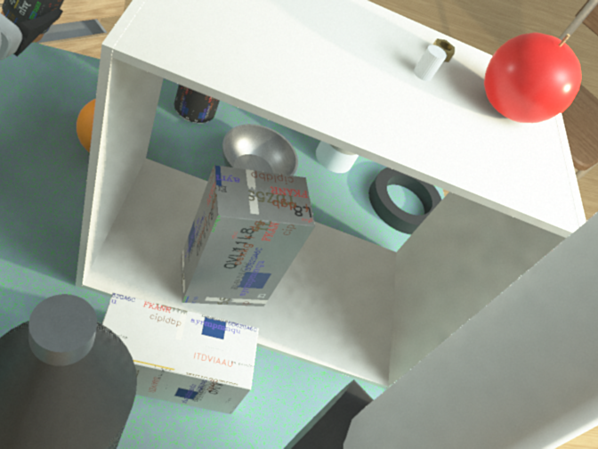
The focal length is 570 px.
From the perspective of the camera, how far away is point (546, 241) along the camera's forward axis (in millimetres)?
472

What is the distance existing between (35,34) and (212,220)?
0.36 meters

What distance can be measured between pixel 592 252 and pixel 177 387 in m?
0.42

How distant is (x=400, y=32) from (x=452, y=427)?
1.189 feet

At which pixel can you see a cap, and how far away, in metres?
(429, 62), 0.472 metres

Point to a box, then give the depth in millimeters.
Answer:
(245,236), 544 millimeters

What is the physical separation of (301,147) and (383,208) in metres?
0.16

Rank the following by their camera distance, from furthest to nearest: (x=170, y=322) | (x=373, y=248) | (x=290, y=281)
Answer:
(x=373, y=248) > (x=290, y=281) > (x=170, y=322)

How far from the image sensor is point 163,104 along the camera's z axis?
2.676 feet

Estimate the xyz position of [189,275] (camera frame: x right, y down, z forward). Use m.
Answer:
(-0.118, 0.055, 0.610)

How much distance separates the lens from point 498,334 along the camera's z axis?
0.26 metres

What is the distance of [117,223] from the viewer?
66.4cm

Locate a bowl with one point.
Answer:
(259, 150)

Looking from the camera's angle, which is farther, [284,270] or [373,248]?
[373,248]

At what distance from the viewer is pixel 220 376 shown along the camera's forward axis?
530 millimetres

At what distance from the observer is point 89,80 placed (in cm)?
79.2

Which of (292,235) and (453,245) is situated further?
(453,245)

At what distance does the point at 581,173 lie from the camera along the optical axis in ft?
6.94

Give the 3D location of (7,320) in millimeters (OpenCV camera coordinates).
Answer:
(-291, 96, 562)

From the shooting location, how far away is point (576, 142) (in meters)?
1.78
